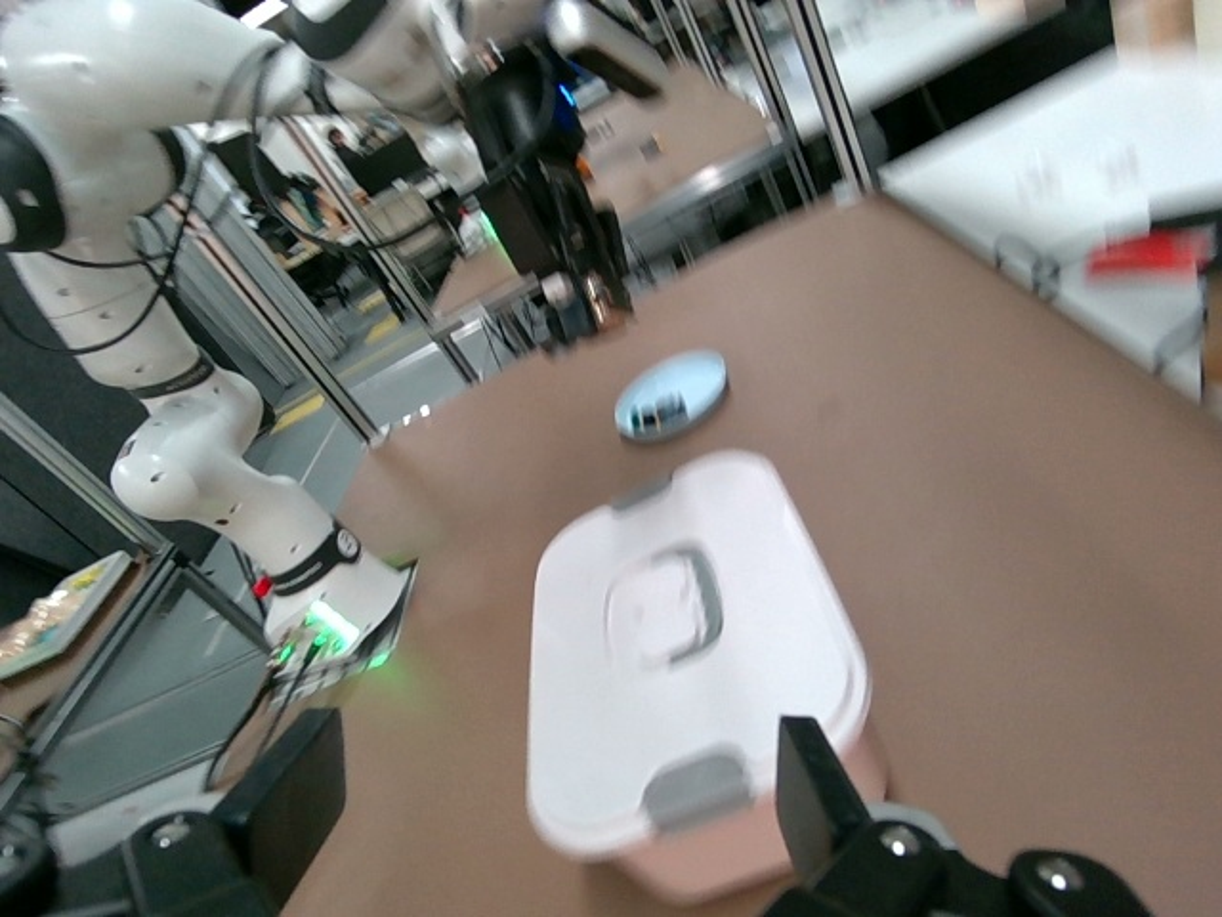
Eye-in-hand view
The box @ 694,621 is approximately 0.247m in width.
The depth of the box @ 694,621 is 0.548m.
